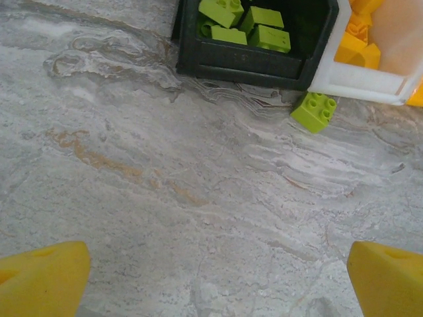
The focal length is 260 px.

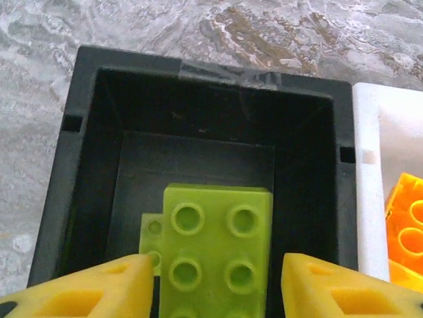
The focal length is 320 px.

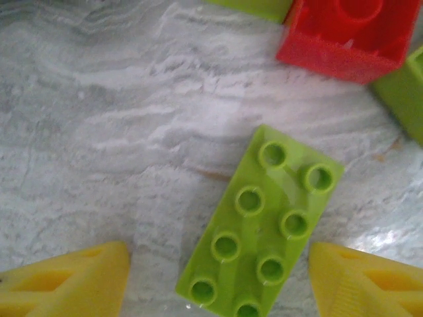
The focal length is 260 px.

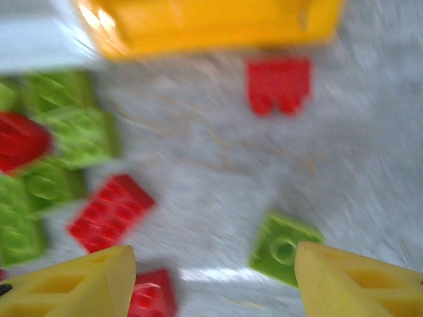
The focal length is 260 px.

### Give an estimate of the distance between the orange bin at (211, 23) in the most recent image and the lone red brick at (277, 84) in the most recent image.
About 1.7 inches

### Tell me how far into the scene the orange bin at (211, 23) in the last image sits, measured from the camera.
About 4.9 inches

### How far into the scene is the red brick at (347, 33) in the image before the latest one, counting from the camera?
About 2.8 inches

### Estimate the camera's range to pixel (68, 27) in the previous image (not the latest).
About 3.7 inches

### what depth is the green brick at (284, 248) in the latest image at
About 5.4 inches

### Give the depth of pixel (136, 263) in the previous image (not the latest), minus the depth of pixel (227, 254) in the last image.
-2.7 inches

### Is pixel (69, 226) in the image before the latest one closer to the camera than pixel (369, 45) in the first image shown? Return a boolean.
True

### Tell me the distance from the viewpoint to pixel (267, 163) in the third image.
About 3.2 inches

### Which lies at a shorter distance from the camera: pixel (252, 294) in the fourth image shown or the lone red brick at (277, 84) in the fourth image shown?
The lone red brick at (277, 84) in the fourth image shown

